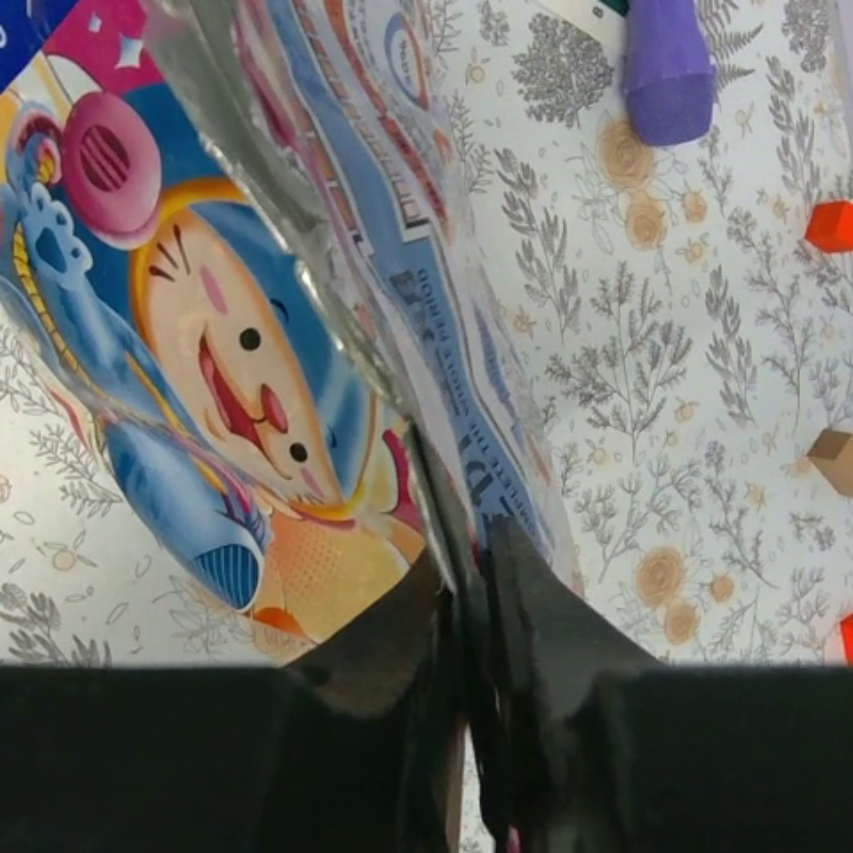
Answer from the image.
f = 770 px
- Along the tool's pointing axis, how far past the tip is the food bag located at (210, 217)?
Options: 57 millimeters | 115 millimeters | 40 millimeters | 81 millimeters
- 57 millimeters
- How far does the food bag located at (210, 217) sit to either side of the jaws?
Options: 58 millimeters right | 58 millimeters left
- 58 millimeters left
